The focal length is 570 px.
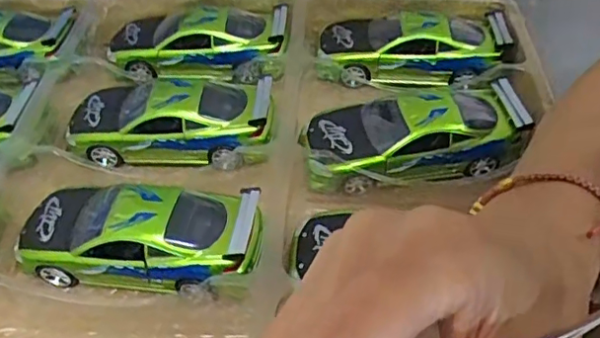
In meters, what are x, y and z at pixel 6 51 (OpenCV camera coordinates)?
(-0.207, -0.082, 0.405)

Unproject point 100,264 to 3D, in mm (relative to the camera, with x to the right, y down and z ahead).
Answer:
(-99, 47, 285)

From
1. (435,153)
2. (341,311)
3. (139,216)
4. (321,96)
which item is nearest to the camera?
(341,311)

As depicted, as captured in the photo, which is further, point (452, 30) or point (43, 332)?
point (452, 30)

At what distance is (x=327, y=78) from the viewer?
15.69 inches

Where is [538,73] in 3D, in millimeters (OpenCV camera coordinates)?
(145, -58, 350)

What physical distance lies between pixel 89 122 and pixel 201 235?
0.115 m

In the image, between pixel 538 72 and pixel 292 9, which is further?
pixel 292 9

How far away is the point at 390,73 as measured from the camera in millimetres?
396

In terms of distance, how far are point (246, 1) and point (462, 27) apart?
155mm

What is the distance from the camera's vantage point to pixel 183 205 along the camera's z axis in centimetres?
30.0

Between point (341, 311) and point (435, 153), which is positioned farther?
point (435, 153)

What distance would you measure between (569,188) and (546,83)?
15.4 centimetres

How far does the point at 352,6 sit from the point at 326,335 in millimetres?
338

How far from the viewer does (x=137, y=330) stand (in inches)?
11.39

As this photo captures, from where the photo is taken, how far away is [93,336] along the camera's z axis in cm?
28.9

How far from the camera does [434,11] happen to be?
0.407 meters

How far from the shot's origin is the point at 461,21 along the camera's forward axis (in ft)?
1.346

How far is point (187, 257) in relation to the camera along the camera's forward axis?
11.01 inches

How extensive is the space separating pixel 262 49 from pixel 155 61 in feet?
0.250

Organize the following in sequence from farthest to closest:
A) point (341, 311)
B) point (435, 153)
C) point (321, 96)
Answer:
point (321, 96) → point (435, 153) → point (341, 311)

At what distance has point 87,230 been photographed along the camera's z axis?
0.297 m

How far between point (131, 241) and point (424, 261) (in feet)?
0.613
